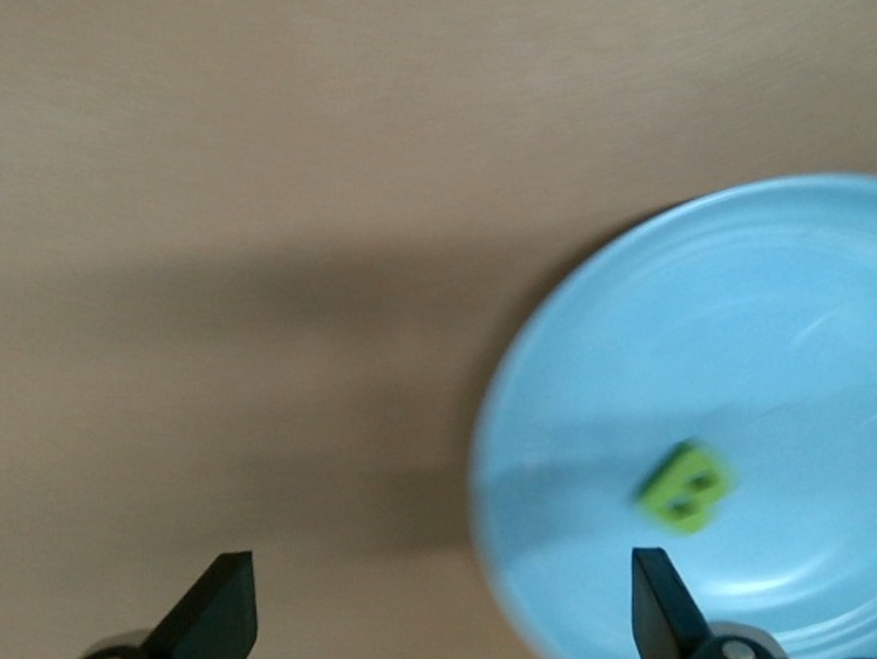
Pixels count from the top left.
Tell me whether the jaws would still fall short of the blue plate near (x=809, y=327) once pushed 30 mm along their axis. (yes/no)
yes

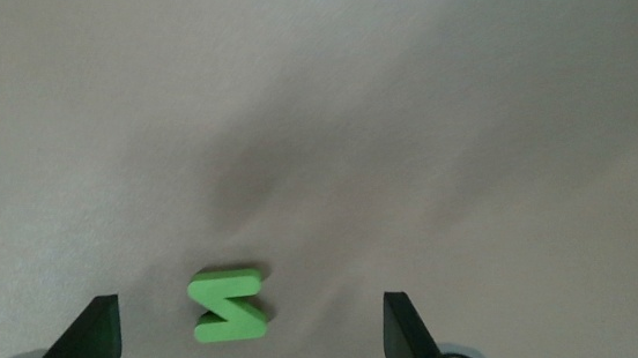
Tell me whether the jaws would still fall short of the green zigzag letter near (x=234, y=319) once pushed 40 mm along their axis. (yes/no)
no

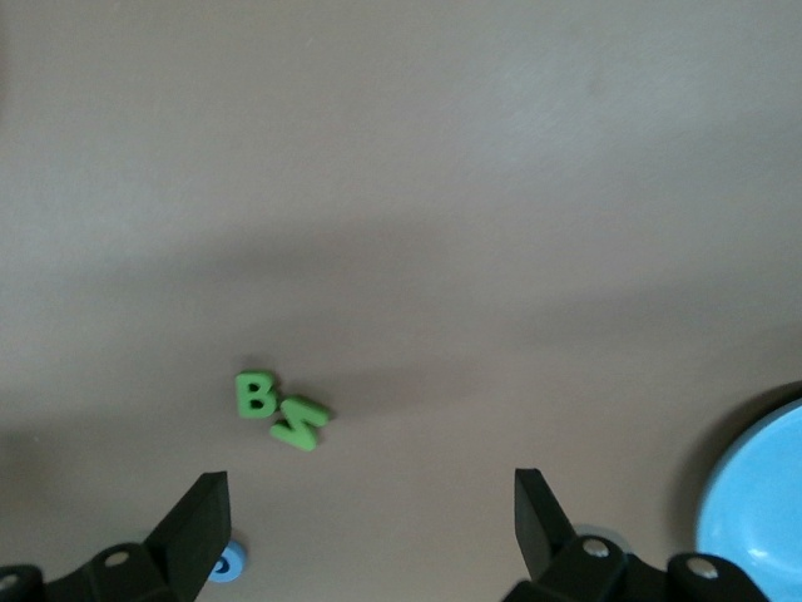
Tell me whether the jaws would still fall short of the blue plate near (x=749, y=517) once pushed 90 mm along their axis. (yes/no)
yes

